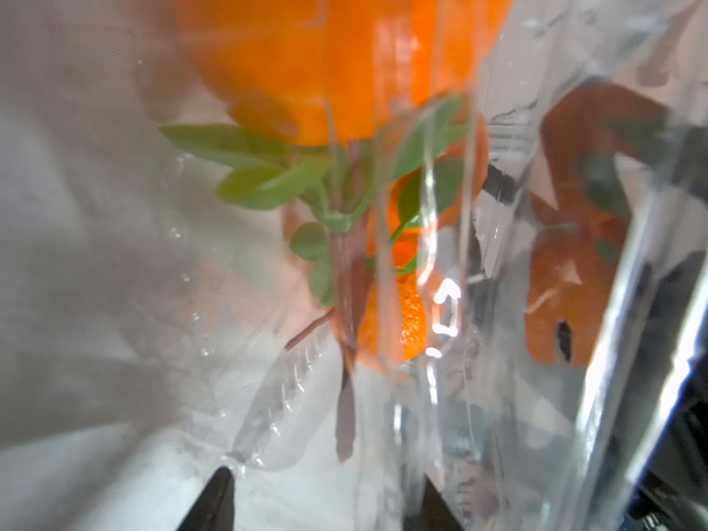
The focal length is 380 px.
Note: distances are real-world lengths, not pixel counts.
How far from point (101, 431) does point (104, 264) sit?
0.036 m

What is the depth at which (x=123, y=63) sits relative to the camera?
2.53 inches

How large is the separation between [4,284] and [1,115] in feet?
0.079

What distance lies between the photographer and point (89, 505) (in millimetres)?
78

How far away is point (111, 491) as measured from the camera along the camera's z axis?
84mm

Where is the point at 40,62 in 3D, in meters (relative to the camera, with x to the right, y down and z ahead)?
(-0.048, -0.029, 0.053)

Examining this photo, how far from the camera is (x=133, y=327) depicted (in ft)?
0.268

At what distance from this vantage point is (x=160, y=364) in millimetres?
91

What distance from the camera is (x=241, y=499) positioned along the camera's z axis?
0.143 m

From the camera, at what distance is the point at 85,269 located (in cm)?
6.8

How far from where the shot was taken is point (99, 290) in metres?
0.071

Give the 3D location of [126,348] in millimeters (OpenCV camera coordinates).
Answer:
(-52, 18, 81)

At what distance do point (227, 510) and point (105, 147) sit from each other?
0.076 meters

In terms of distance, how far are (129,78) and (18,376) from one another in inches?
2.09

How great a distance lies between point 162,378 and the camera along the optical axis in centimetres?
9.3

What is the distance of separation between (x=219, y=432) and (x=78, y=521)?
46mm

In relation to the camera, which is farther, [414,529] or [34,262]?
[414,529]

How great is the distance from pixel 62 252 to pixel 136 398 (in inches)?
1.56

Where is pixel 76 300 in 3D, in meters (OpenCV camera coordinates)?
(-0.053, 0.006, 0.067)
